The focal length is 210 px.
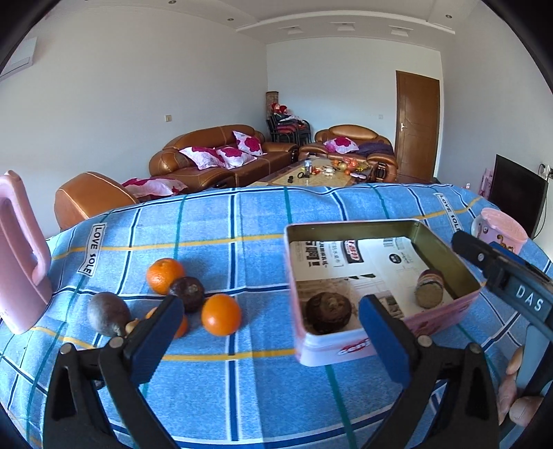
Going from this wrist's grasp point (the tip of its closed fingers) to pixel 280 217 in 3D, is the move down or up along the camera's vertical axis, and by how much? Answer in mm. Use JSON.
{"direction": "up", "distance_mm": 61}

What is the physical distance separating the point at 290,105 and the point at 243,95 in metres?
1.087

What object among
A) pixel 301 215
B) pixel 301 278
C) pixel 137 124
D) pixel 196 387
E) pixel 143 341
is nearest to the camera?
pixel 143 341

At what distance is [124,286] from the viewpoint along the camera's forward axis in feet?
0.742

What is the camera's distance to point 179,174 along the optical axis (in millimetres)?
1864

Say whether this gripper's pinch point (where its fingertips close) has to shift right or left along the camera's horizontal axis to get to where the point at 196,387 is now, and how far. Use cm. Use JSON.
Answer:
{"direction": "left", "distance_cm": 5.9}

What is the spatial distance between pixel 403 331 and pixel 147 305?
9.48 inches

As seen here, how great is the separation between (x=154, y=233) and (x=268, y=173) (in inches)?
96.40

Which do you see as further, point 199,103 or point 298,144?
point 298,144

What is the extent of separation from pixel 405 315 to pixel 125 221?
0.395 meters

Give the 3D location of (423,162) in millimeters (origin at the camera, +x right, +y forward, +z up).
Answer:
(3026, 3197, 1466)

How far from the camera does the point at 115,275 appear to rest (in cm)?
23.5

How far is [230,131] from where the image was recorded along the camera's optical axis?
9.279 ft

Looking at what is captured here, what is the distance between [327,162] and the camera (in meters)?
2.055

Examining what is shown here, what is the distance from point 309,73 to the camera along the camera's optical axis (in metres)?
3.256

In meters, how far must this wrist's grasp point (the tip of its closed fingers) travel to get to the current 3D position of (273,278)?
0.112

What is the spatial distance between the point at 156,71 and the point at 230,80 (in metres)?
1.445

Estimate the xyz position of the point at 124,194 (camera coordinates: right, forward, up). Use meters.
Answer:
(-0.709, 0.840, 0.204)

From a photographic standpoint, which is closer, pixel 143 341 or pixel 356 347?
pixel 143 341

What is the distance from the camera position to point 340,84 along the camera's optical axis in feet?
10.335

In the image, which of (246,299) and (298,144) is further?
(298,144)

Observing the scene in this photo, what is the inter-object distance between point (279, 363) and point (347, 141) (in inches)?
139.59

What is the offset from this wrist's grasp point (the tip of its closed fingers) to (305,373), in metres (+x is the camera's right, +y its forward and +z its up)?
(0.028, 0.012, -0.075)

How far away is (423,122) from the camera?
2816 mm

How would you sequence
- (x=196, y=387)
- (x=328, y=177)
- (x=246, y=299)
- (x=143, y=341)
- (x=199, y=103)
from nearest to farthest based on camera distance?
(x=143, y=341) → (x=196, y=387) → (x=246, y=299) → (x=328, y=177) → (x=199, y=103)

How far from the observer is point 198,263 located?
0.259m

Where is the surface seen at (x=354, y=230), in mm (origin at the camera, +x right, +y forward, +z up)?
(108, 258, 7)
